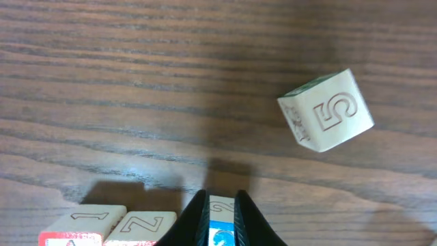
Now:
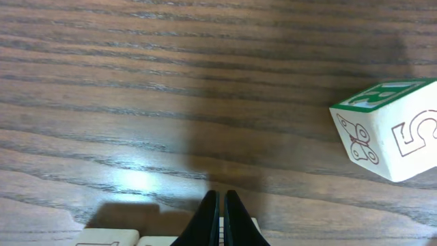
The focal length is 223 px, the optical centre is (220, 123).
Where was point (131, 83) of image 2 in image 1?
[114, 80]
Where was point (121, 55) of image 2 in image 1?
[106, 58]
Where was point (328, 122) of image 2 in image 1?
[278, 111]
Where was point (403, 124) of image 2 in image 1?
[322, 104]
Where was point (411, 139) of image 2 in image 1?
[329, 117]
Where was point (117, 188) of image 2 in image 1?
[101, 170]
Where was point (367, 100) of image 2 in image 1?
[300, 89]
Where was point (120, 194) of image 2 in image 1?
[104, 174]
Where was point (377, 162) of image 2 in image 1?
[309, 138]
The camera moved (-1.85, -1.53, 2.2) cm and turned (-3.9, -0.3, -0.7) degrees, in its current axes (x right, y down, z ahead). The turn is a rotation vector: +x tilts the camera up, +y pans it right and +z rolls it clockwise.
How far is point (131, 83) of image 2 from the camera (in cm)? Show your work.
Same point in image 1: (114, 80)
Lens distortion: small
Without the rotation = (114, 80) rotated by (3.9, 0.3, 0.7) degrees = (114, 63)
Shift in y = 63 - 83 = -20 px
Pixels from centre = 63 - 123 = -60 px
Depth = (focal length * move down - pixels from centre * move ahead) / shift = (223 * (-1.53) - (-60) * 2.2) / (-20) = (-341.19 - (-132)) / (-20) = -209.19 / (-20) = 10.5 cm
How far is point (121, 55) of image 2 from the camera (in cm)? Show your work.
Same point in image 1: (106, 58)
Lens distortion: small
Without the rotation = (106, 58) rotated by (3.9, 0.3, 0.7) degrees = (106, 40)
Shift in x = 106 - 121 = -15 px
Pixels from centre = 106 - 220 = -114 px
Depth = (focal length * move right - pixels from centre * move ahead) / shift = (223 * (-1.85) - (-114) * 2.2) / (-15) = (-412.55 - (-250.8)) / (-15) = -161.75 / (-15) = 10.8 cm
